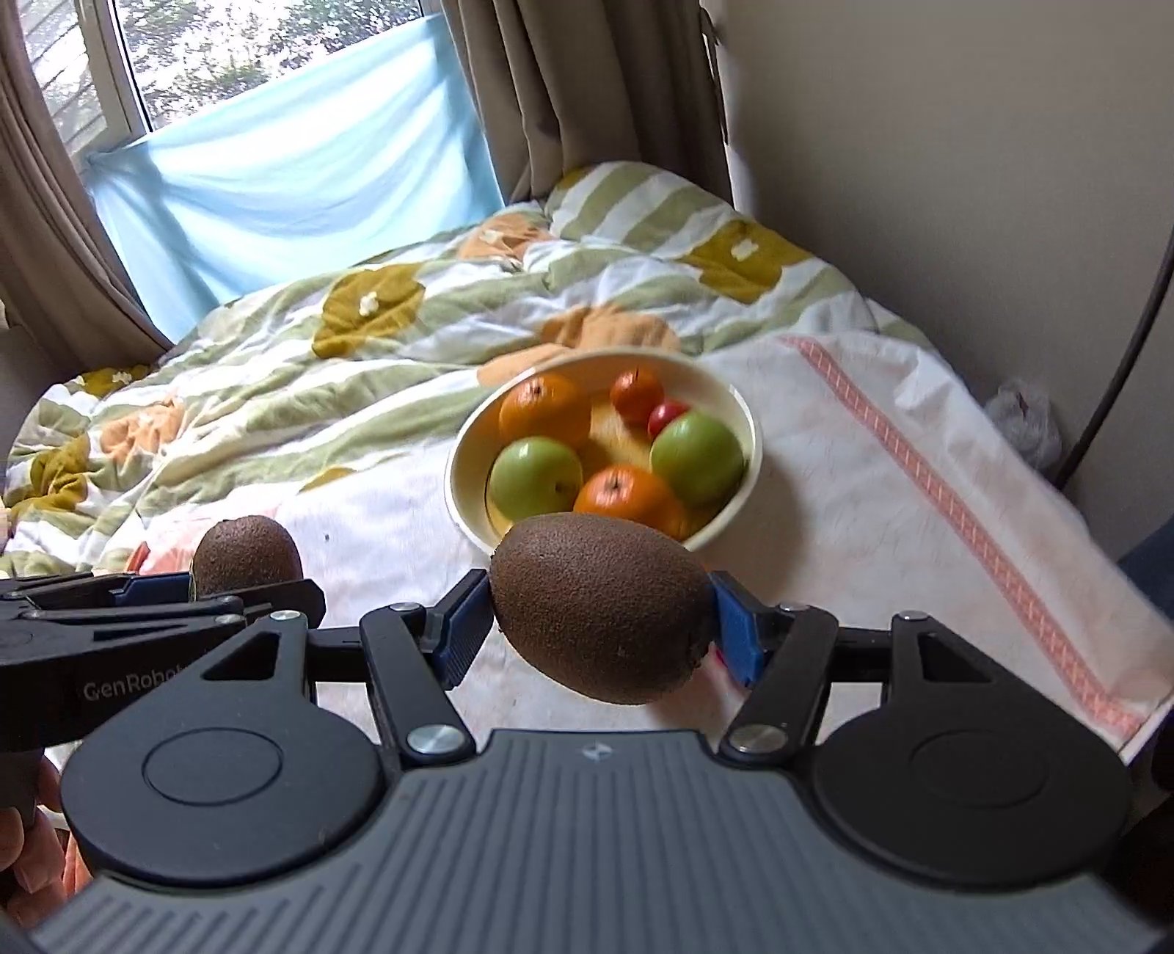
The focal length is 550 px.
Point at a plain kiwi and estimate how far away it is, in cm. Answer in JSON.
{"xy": [602, 606], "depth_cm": 11.3}
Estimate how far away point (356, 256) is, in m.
1.369
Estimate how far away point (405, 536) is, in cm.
35.3
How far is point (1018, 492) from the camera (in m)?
0.247
